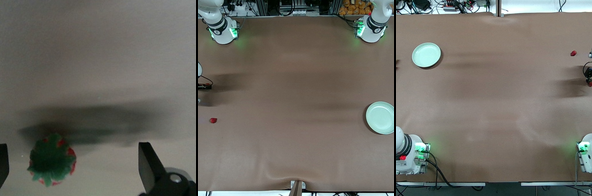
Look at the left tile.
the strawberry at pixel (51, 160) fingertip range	2.2 cm
